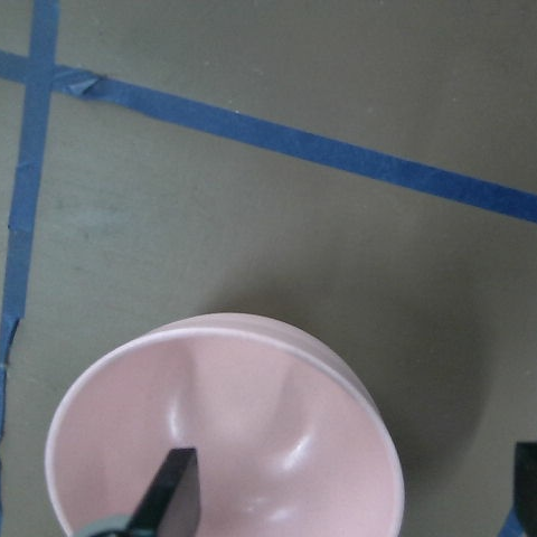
What's the distance from the claw tips to the bowl at (235,448) in millimeters? Just the number.
Answer: 83
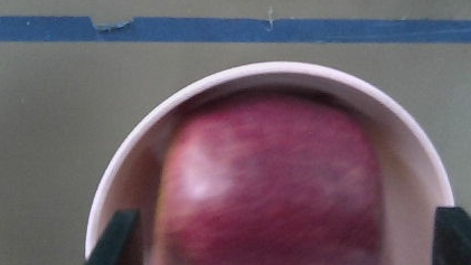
What's the distance from the claw tips to the dark red apple at (266,207) in millimeters? Just the number.
Answer: 11
